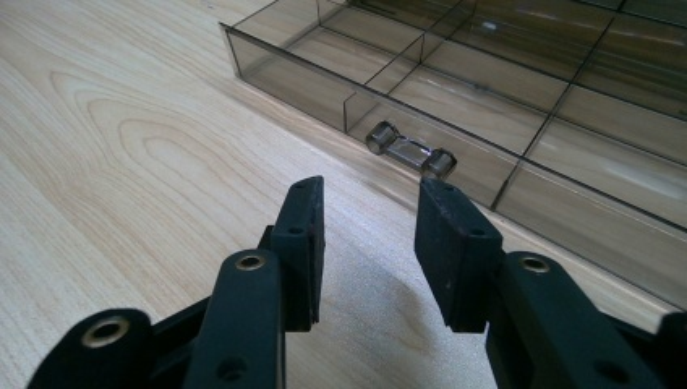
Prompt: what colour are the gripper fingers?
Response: The gripper fingers are black.

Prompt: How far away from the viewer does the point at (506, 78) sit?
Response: 0.186 m

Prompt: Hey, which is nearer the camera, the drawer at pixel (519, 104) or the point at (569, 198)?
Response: the point at (569, 198)

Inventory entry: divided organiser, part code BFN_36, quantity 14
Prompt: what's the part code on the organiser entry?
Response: The part code is BFN_36.

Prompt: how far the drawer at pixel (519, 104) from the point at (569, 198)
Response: 0.078 m

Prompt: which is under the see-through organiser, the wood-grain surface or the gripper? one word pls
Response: Surface

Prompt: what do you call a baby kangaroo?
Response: A joey

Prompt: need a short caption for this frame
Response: Gripper facing a clear divided tray

